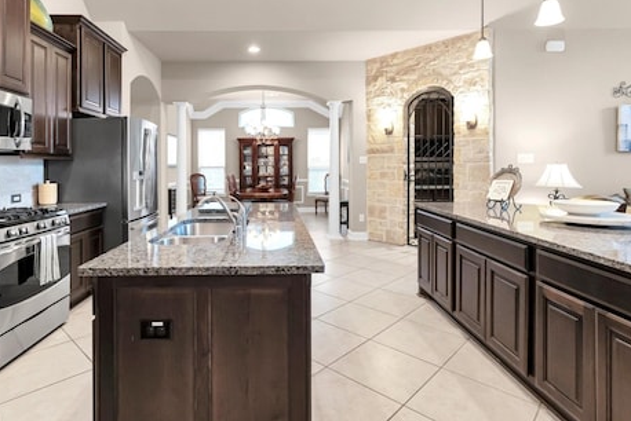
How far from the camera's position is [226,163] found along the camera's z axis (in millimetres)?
10309

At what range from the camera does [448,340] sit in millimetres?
2693

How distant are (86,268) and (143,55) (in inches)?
194

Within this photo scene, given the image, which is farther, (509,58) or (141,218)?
(509,58)

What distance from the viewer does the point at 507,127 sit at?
16.1 ft

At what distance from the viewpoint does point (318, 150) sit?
1053cm

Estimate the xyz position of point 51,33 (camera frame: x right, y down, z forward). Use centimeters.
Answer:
(-224, -150, 308)

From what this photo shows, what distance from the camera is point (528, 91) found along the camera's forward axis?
16.0ft

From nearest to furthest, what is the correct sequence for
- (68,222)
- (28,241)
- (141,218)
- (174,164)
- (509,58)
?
(28,241), (68,222), (141,218), (509,58), (174,164)

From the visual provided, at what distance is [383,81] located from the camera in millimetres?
5943

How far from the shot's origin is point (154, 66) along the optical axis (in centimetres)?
565

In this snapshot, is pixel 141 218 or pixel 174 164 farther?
pixel 174 164

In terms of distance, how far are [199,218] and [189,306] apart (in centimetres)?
116

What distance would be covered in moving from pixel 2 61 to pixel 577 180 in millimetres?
6067

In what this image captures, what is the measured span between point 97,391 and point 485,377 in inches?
77.9

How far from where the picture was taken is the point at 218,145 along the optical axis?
1031 cm

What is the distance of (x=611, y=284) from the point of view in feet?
4.90

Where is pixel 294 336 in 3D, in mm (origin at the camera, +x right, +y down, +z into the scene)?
(-77, 437, 1328)

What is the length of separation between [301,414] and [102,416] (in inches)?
26.9

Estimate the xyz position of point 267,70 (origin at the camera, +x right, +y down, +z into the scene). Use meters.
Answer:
(-0.78, -2.29, 6.06)

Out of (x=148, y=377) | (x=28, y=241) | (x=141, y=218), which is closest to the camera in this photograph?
(x=148, y=377)

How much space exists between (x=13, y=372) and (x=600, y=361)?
299 cm
